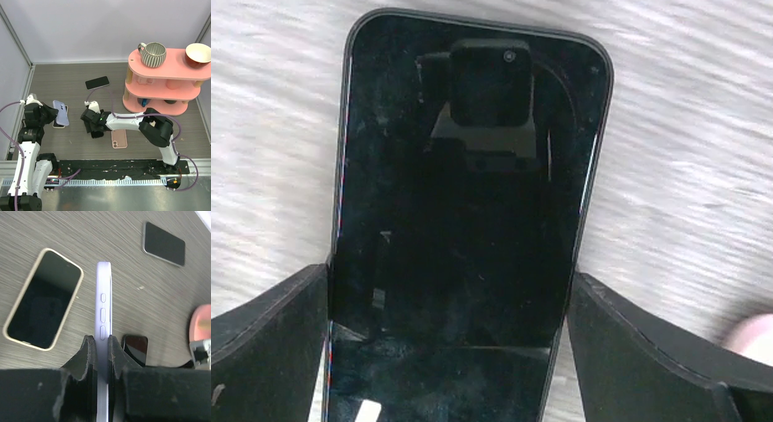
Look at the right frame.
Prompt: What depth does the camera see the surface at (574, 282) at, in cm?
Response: 14.3 cm

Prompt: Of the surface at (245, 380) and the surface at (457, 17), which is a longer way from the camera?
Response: the surface at (457, 17)

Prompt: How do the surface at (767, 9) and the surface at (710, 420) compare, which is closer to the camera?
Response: the surface at (710, 420)

